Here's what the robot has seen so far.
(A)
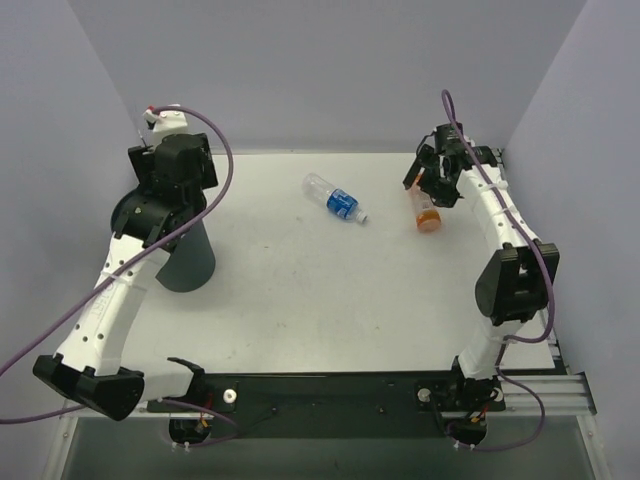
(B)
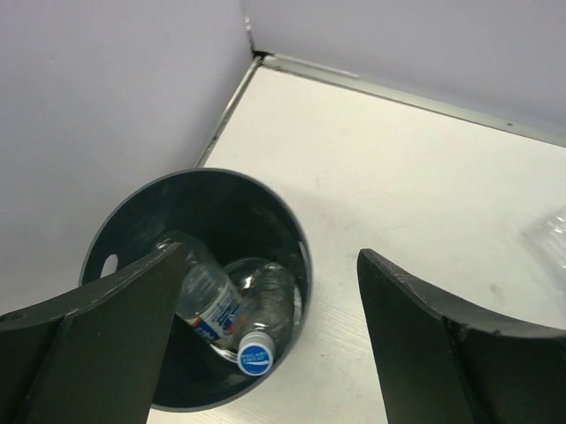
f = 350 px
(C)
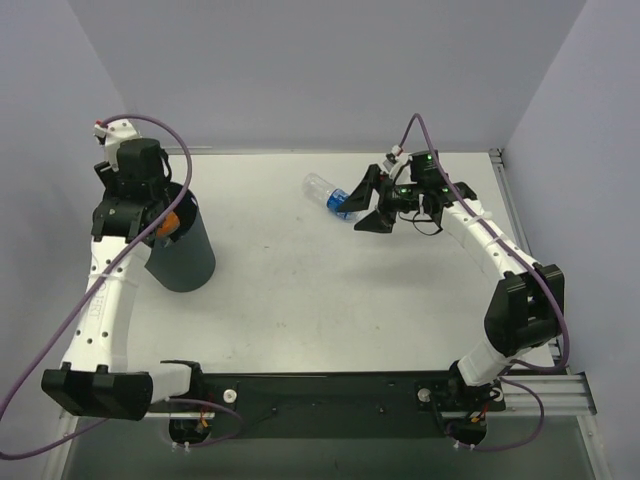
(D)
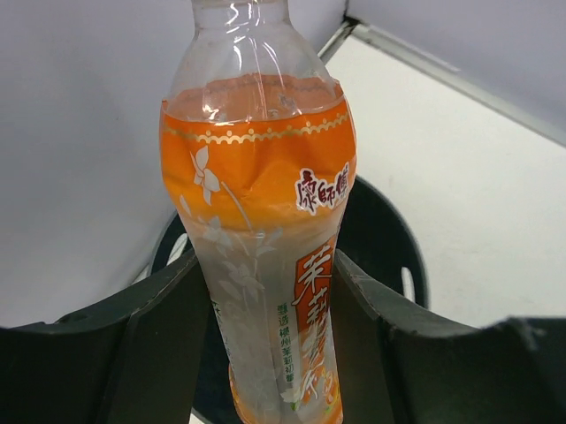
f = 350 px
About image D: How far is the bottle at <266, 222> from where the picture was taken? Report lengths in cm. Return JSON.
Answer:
{"value_cm": 9.5}
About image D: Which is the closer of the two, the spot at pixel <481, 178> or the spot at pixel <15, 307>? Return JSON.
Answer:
{"value": "spot at pixel <15, 307>"}
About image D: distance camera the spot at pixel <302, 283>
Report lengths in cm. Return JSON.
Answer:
{"value_cm": 11.4}
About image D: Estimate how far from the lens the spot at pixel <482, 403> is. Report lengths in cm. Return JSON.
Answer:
{"value_cm": 4.1}
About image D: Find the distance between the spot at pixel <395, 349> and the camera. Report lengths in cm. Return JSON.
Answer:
{"value_cm": 6.1}
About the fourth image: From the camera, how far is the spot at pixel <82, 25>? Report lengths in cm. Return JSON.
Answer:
{"value_cm": 24.5}
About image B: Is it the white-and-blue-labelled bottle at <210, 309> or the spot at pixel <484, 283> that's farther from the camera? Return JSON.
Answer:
{"value": "spot at pixel <484, 283>"}
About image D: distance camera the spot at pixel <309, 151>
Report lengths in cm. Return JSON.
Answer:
{"value_cm": 9.1}
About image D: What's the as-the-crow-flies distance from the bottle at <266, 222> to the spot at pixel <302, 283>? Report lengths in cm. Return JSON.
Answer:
{"value_cm": 2.9}
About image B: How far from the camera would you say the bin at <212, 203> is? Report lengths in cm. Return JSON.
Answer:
{"value_cm": 35.2}
